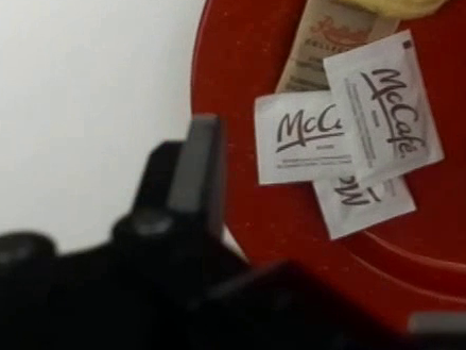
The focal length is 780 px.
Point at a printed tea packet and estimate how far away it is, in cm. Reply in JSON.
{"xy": [375, 78], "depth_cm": 34.3}
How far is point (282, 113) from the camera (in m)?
0.347
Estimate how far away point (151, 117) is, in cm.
37.5
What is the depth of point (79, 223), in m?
0.395
